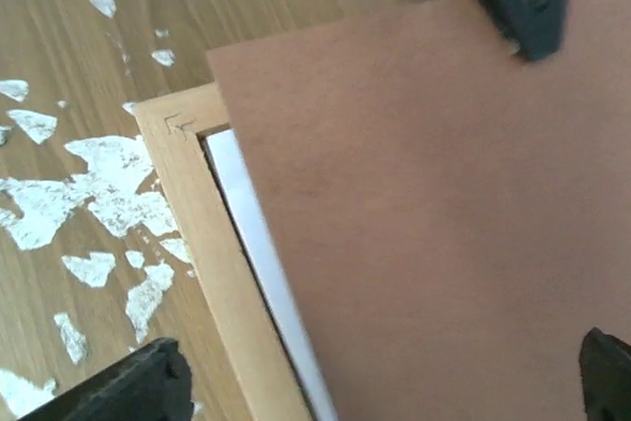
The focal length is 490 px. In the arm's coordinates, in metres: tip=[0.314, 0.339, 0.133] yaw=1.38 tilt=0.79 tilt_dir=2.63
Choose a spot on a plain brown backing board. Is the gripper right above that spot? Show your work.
Plain brown backing board: pixel (474, 206)
Going straight down, the gripper lands at: (340, 357)
Error right in the picture ≈ 0.042 m
Error up in the picture ≈ 0.046 m
Picture right, in the arm's axes = (cos(yaw), sin(yaw)) = (cos(1.38), sin(1.38)) = (0.190, 0.982)
Picture up, in the arm's axes = (-sin(yaw), cos(yaw)) = (-0.982, 0.190)
Move = error right · picture right + error up · picture up = 0.042 · (0.190, 0.982) + 0.046 · (-0.982, 0.190) = (-0.037, 0.050) m
New position = tip + move = (0.314, 0.339) + (-0.037, 0.050) = (0.277, 0.389) m
Distance to move = √((-0.037)² + 0.050²) = 0.062 m
Lined up (within 0.02 m)? 0.062 ≥ 0.02, so no
